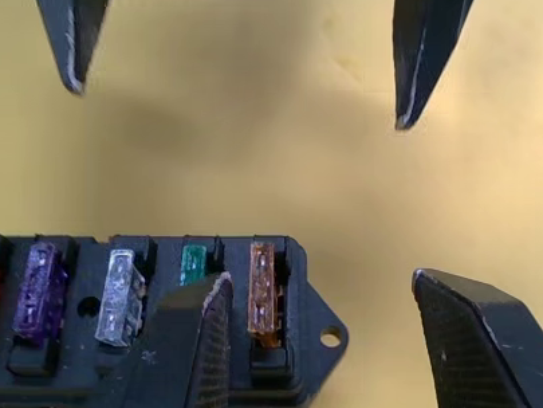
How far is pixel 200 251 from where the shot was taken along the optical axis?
0.376 feet

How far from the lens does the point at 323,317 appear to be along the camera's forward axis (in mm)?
130

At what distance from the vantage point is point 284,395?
11.3 centimetres

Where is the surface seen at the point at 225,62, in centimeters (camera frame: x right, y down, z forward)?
(-1.6, -4.9, 18.6)

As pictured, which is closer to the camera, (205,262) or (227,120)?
(205,262)

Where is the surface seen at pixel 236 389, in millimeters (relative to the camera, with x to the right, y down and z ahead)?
(-7, 38, 107)

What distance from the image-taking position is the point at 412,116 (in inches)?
4.86

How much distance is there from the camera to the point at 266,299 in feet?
0.35

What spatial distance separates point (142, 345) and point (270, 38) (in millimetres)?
150

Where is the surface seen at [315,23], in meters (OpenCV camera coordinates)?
(0.016, -0.068, 0.203)

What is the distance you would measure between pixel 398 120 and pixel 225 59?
8.2 cm

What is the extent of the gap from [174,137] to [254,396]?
0.286ft

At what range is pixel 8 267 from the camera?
0.405 ft

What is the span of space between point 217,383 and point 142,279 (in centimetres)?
4.4

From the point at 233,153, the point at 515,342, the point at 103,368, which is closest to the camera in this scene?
the point at 515,342

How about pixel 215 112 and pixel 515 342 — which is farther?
pixel 215 112

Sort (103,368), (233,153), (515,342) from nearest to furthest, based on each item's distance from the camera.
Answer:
(515,342)
(103,368)
(233,153)

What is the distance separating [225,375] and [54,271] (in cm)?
5.1

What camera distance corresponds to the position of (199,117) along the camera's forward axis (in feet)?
0.57

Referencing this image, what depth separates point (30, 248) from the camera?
12.5 centimetres

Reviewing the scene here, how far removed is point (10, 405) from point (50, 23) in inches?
3.24

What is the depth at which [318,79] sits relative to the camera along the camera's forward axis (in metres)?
0.19
